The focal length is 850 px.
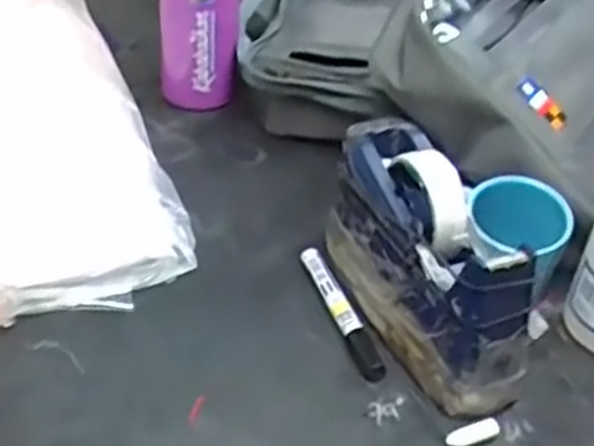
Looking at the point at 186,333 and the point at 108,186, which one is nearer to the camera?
the point at 186,333

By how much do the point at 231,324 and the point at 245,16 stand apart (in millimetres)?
407

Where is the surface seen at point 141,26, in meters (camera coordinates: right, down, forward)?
(-0.185, -0.233, 1.002)

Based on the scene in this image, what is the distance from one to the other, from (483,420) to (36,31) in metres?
0.625

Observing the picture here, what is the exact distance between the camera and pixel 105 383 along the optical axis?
580mm

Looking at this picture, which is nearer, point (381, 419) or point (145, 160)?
point (381, 419)

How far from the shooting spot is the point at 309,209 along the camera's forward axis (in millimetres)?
745

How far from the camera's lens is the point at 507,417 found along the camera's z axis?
0.579 meters

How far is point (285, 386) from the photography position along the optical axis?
0.579 metres

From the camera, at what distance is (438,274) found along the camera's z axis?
0.570 meters

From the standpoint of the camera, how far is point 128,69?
934 millimetres

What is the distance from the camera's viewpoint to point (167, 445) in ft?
1.779

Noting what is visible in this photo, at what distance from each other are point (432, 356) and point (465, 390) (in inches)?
1.19

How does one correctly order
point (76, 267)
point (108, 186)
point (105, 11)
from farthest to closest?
point (105, 11) → point (108, 186) → point (76, 267)

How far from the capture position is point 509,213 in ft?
2.349

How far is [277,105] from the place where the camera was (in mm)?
814

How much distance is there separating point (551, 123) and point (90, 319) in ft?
1.283

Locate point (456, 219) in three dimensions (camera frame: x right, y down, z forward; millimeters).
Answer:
(109, -2, 590)

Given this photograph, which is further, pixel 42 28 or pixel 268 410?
pixel 42 28

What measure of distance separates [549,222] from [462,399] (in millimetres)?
168

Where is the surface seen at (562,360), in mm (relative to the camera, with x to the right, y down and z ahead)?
(197, 102, 641)

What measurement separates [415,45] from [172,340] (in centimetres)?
29.9

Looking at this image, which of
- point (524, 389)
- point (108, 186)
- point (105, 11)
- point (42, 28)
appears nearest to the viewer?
point (524, 389)
